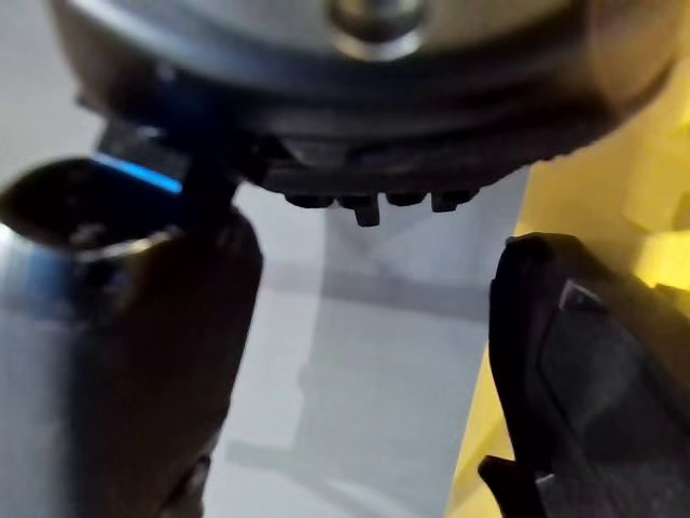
Query: How far apart, point to point, are pixel x=189, y=390 and pixel x=347, y=114?
A. 0.056 m
B. 0.029 m
Result: A
Query: i need the depth for pixel x=189, y=390
A. 0.061 m
B. 0.096 m
Result: A
Query: What's the range from the camera to pixel x=611, y=27?
A. 0.079 m
B. 0.044 m
C. 0.014 m
D. 0.024 m
Result: B
Query: depth from camera for pixel x=195, y=386
A. 0.122 m
B. 0.062 m
C. 0.476 m
D. 0.241 m
Result: B
Query: I'd like to know the distance between pixel x=596, y=49 and pixel x=195, y=386.
A. 0.685 m
B. 0.170 m
C. 0.085 m
D. 0.341 m
Result: C
Query: What distance is pixel x=118, y=84 from the camera at?
A. 0.012 m
B. 0.044 m
C. 0.084 m
D. 0.023 m
Result: B
Query: Tell me the distance between the camera and pixel x=596, y=49.
A. 0.067 m
B. 0.030 m
C. 0.045 m
D. 0.021 m
Result: C
Query: In the actual world, pixel x=118, y=84 is how far from pixel x=611, y=27?
A. 0.038 m
B. 0.068 m
Result: B
